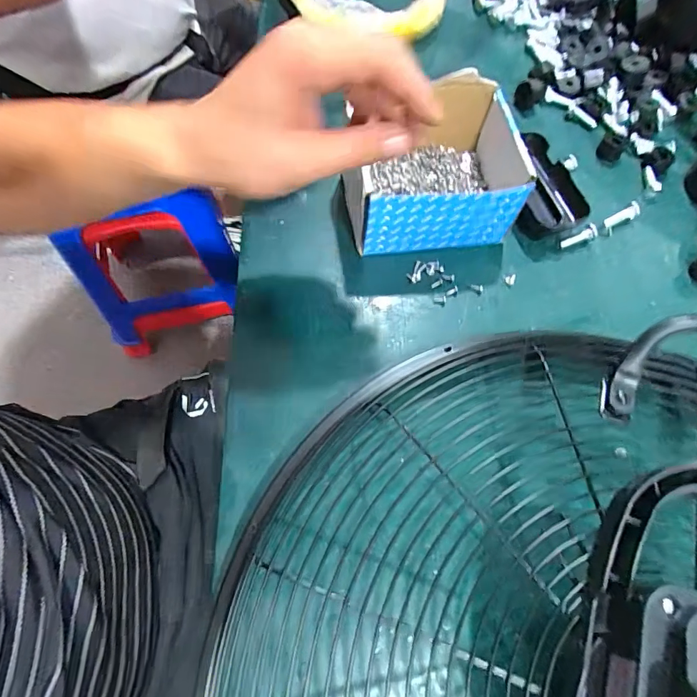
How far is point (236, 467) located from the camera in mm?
294

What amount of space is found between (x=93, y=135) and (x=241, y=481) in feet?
0.76

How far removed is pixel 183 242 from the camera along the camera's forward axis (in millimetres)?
1195

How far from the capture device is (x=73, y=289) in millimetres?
1175

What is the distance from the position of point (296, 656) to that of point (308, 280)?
0.26 meters

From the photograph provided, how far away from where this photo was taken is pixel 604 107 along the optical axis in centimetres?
42.9

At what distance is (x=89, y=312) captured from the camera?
117.9 cm

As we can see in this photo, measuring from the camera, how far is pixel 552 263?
0.38 m

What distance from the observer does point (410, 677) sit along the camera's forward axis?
25.6cm

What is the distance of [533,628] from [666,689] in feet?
0.33

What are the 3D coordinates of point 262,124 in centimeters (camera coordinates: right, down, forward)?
(-4.3, -11.1, 21.3)

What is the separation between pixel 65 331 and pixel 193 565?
3.384 ft

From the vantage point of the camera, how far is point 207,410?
45.6cm

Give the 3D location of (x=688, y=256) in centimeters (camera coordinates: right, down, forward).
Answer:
(29.9, -8.1, 37.8)

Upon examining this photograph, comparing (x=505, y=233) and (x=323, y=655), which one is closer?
(x=323, y=655)

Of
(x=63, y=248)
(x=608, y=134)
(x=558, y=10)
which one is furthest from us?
(x=63, y=248)

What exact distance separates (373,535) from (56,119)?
33.0 centimetres

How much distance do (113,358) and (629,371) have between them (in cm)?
124.7

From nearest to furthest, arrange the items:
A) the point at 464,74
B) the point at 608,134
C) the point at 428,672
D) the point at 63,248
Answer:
1. the point at 428,672
2. the point at 464,74
3. the point at 608,134
4. the point at 63,248

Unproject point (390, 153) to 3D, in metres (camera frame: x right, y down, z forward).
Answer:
(0.024, -0.112, 0.245)

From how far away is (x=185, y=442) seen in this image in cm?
43.8

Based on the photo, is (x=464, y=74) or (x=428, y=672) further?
(x=464, y=74)

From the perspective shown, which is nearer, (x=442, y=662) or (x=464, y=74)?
(x=442, y=662)
